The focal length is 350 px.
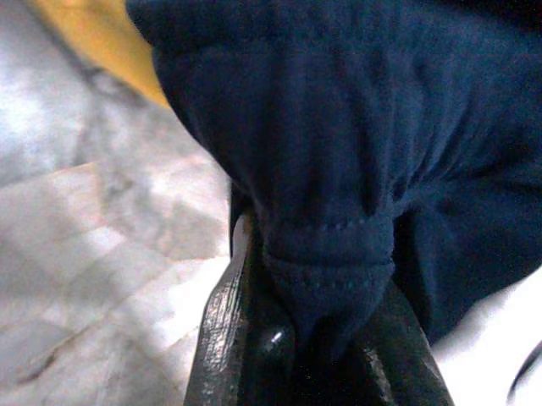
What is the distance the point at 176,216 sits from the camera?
2.799 feet

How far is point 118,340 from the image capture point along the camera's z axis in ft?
2.426

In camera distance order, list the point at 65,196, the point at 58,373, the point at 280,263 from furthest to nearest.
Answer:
1. the point at 65,196
2. the point at 58,373
3. the point at 280,263

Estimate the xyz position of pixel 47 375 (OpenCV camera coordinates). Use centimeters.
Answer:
(-47.9, 36.5, 71.6)

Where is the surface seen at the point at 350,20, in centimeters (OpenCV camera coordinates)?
(1.3, -3.1, 5.8)

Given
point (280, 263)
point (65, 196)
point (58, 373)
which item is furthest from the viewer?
point (65, 196)

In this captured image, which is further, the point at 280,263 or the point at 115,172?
the point at 115,172

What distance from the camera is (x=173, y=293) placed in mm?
776

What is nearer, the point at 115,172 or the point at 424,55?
the point at 424,55

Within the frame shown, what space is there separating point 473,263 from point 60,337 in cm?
88.2

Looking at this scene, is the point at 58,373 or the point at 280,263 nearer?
the point at 280,263

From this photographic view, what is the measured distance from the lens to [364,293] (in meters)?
0.057

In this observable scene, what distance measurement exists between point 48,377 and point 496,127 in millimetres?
911

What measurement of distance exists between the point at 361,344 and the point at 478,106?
60 millimetres

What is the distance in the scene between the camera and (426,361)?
0.183 feet

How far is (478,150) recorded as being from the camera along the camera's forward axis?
86 mm

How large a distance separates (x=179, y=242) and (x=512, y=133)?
803mm

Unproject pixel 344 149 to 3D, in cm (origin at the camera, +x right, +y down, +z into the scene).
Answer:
(1.2, -0.9, 5.6)

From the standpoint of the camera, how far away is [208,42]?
61 millimetres

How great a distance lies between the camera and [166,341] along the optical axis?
2.411 feet

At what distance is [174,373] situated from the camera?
70.9 cm

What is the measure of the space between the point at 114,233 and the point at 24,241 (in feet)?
0.757

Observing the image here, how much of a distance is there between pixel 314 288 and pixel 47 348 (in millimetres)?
899
